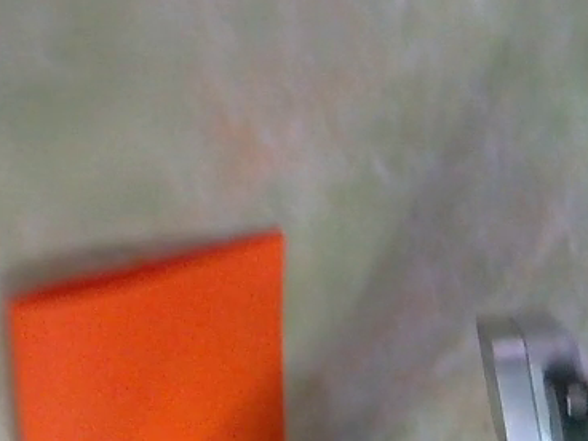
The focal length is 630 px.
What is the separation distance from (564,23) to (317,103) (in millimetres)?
180

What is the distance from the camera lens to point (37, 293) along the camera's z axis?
0.501 feet

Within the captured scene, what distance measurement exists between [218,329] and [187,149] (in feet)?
0.191

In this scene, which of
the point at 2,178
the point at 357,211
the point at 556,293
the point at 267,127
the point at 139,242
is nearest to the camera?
the point at 2,178

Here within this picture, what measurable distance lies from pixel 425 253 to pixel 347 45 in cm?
9.9

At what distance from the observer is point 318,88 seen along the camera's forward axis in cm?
21.5

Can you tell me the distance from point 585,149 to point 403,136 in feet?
0.560

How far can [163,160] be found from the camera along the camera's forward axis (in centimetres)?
17.5

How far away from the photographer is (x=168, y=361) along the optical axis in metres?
0.184

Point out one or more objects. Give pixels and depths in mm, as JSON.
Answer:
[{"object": "paper", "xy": [147, 368], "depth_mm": 178}]

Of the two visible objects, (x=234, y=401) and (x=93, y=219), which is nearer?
(x=93, y=219)

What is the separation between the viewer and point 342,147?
0.228 meters

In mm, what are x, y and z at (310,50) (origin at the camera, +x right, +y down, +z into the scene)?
(5, -55, 209)

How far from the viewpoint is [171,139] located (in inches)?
6.92

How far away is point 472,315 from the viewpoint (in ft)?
1.024

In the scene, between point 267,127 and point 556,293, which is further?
point 556,293

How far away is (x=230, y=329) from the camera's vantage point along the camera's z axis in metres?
0.201

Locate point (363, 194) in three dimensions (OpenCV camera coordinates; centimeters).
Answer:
(2.5, -1.0, 24.0)
